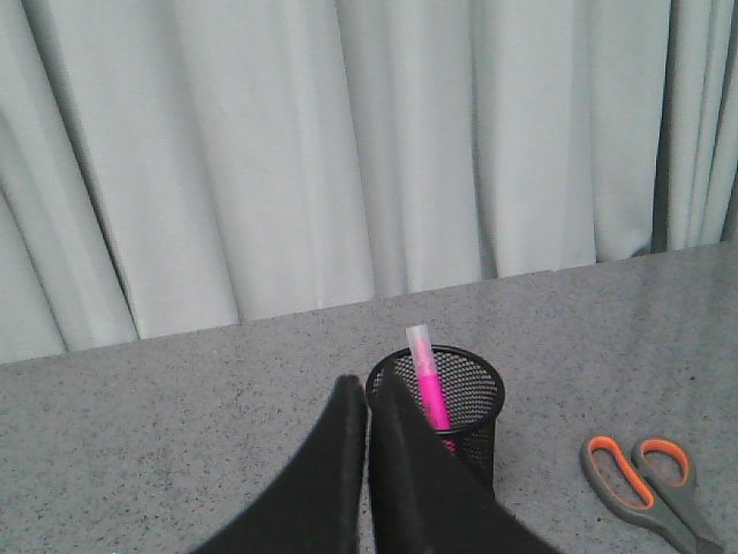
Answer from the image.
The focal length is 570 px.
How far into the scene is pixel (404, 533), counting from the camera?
6.5 centimeters
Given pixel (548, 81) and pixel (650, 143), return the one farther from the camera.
Pixel (650, 143)
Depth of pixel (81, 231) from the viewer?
54.4 centimeters
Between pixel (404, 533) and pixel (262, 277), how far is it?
59.6 centimeters
